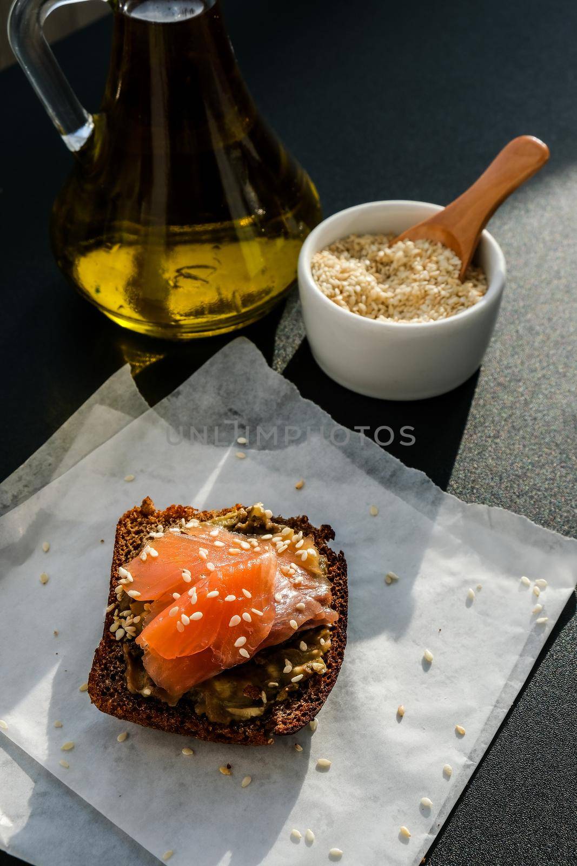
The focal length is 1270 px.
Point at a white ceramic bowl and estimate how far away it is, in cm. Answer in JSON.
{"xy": [395, 341], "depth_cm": 52.0}
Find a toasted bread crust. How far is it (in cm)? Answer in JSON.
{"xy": [184, 711], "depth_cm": 45.2}
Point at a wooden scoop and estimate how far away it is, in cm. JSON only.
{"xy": [482, 199], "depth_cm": 54.4}
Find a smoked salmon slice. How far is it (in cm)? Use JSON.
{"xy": [220, 600], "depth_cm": 44.6}
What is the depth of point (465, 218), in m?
0.55
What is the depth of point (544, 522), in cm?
51.8
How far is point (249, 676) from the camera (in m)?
0.45
